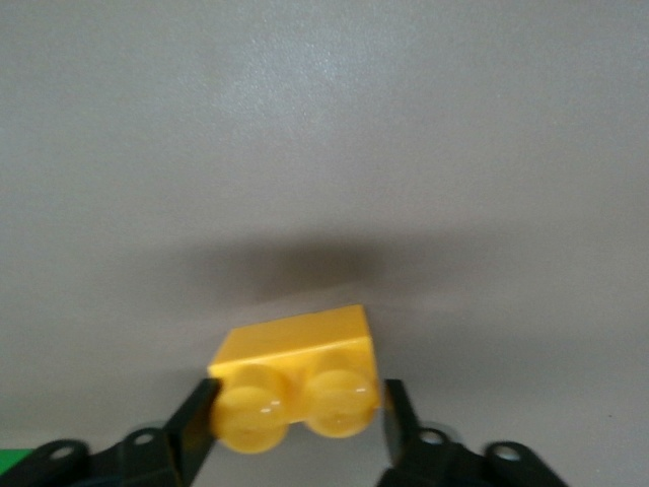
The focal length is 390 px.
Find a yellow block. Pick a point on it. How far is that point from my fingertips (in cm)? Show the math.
Where the fingertips would meet: pixel (302, 396), depth ≈ 16.4 cm
Yellow block: pixel (305, 367), depth ≈ 14.7 cm
Ahead = object depth − fingertip depth = 14.7 − 16.4 = -1.7 cm
Right of the fingertips ≈ 0.2 cm
Down from the fingertips ≈ -1.7 cm
Straight-line distance = √(ahead² + right² + down²) = √((-1.7)² + 0.2² + (-1.7)²) = 2.4 cm
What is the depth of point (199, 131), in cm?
16.2
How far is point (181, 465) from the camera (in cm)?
11.3
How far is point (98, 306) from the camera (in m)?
0.18
